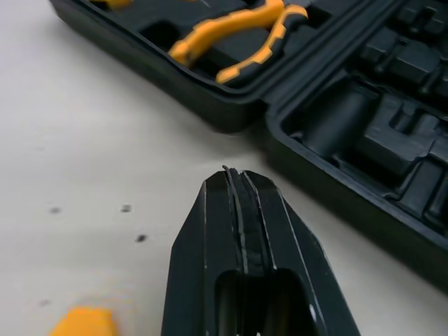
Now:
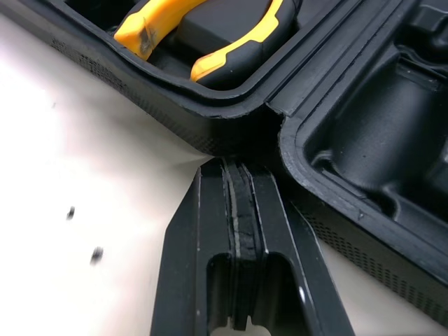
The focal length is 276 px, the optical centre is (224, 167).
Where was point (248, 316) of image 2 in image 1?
on the gripper
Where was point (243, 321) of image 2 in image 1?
on the gripper
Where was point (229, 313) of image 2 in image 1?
on the gripper
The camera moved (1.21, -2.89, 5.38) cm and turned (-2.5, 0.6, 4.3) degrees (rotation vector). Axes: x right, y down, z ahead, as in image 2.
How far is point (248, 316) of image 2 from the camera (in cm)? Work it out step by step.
In image 1: it moves with the camera, so can't triangulate
Estimated depth ≈ 6.7 cm
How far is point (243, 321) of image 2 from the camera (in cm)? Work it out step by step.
In image 1: it moves with the camera, so can't triangulate
Estimated depth ≈ 6.3 cm
